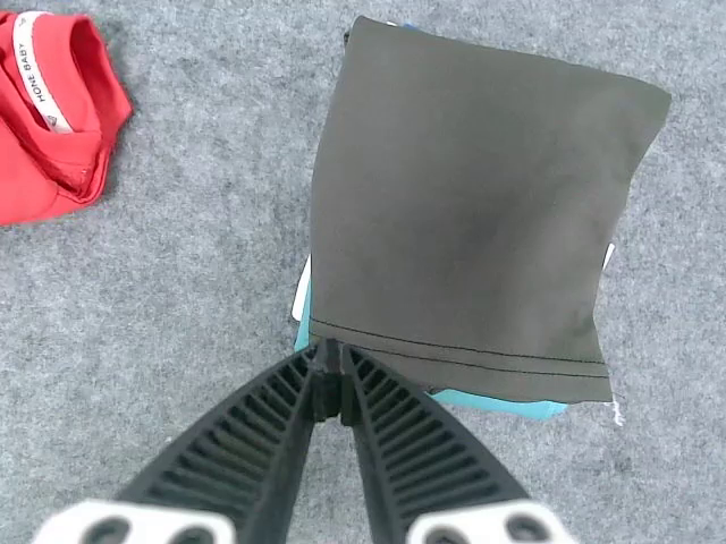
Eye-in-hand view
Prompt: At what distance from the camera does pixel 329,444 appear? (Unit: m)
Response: 0.293

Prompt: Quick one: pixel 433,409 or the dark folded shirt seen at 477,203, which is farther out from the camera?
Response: dark folded shirt seen at 477,203

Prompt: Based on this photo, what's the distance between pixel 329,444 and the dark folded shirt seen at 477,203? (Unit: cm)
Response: 16.0

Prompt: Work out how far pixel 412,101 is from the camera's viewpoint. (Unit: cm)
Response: 24.2

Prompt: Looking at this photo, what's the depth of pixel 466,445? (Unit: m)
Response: 0.094

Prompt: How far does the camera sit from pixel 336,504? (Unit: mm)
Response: 293

